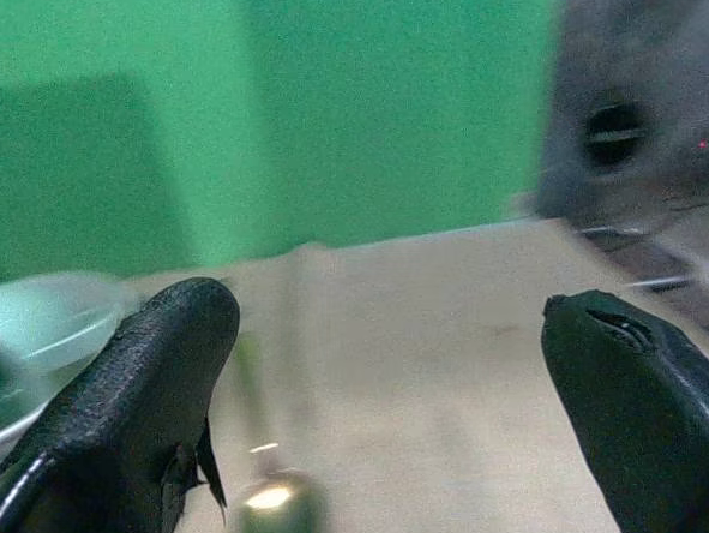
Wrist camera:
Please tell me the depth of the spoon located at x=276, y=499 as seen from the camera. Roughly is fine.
The depth at the spoon located at x=276, y=499 is 25cm.
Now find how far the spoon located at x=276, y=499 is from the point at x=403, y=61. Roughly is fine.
The distance separating the point at x=403, y=61 and the spoon located at x=276, y=499 is roughly 35cm.
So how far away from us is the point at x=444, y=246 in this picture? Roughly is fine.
Measured from the camera, the point at x=444, y=246 is 47cm away.
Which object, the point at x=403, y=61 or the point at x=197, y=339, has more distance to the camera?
Of the point at x=403, y=61 and the point at x=197, y=339, the one farther from the camera is the point at x=403, y=61.
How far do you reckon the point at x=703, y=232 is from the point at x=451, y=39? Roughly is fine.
A straight line from the point at x=703, y=232 to the point at x=451, y=39 would be 68cm long.
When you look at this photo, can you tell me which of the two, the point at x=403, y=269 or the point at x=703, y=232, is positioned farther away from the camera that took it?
In this photo, of the point at x=403, y=269 and the point at x=703, y=232, the more distant one is the point at x=703, y=232.
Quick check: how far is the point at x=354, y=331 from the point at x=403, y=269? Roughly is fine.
Measured point to point, the point at x=354, y=331 and the point at x=403, y=269 are 10cm apart.
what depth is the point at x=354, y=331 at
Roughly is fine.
The point at x=354, y=331 has a depth from the camera of 37cm.
